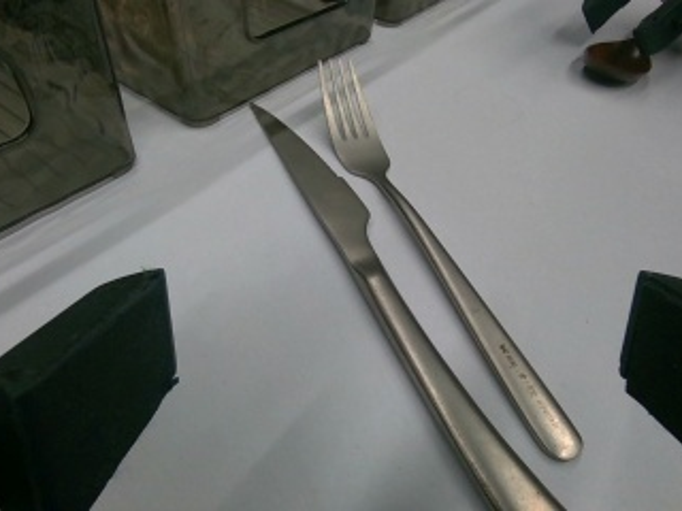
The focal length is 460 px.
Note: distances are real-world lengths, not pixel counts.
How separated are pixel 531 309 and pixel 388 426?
0.241ft

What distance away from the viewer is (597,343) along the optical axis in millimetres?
165

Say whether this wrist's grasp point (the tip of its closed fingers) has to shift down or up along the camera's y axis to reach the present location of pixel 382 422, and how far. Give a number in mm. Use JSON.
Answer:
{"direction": "down", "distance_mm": 43}

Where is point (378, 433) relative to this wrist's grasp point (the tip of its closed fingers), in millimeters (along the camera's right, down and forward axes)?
(-2, 45, 23)

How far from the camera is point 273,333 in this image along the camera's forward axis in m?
0.156

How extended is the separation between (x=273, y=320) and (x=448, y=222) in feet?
0.289

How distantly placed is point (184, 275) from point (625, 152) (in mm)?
238

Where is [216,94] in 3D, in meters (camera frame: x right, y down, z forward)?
(-0.058, -0.075, 0.218)

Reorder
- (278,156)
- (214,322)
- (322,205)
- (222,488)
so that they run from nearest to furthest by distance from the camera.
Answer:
(222,488) → (214,322) → (322,205) → (278,156)

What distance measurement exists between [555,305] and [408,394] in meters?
0.072

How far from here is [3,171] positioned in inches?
6.20

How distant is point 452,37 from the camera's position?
323 millimetres

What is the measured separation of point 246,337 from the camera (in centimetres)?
15.4

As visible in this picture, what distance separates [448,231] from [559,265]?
0.048 m

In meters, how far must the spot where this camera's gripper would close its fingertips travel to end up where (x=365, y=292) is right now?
0.054

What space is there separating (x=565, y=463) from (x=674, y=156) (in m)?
0.204

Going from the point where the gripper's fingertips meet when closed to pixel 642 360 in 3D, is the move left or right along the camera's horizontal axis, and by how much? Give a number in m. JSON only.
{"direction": "right", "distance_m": 0.039}

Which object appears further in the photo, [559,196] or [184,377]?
[559,196]

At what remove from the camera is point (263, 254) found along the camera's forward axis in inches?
7.00

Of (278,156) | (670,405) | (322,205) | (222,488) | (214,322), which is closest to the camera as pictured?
(670,405)

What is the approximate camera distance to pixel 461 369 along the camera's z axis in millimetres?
153

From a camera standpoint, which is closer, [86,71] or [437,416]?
[437,416]

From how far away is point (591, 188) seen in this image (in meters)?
0.225

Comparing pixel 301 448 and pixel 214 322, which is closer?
pixel 301 448

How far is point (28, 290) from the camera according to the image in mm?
158

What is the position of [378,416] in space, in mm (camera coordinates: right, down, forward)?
(11, 49, 140)

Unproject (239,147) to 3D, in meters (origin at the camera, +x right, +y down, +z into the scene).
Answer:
(-0.047, -0.050, 0.219)
